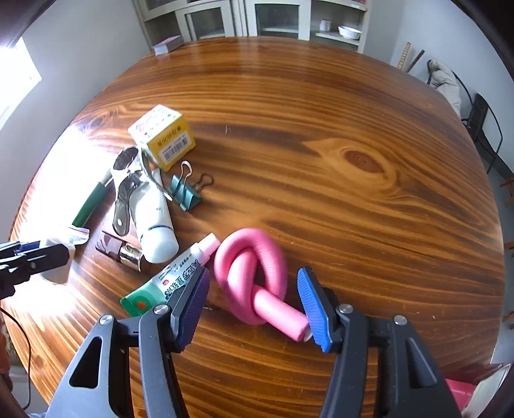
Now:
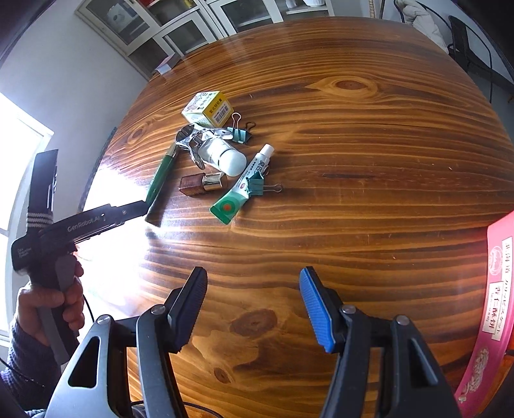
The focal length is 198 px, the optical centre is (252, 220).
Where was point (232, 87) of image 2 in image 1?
[211, 105]
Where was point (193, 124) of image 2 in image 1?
[137, 151]
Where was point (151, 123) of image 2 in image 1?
[112, 116]
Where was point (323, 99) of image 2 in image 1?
[320, 175]
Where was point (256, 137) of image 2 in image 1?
[207, 205]
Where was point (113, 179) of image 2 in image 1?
[57, 172]
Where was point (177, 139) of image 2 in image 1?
[115, 165]
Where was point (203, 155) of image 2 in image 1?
[132, 208]
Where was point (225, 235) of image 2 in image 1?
hidden
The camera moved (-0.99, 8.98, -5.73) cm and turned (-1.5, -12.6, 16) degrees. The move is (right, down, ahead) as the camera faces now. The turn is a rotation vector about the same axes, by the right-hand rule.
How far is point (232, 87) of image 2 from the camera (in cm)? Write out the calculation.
Same point in image 1: (211, 105)
Lens distortion: too large to triangulate
Estimated depth ≈ 28.7 cm
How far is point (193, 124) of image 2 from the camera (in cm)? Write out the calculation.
Same point in image 1: (137, 151)
Lens distortion: too large to triangulate
Estimated depth ≈ 24.6 cm
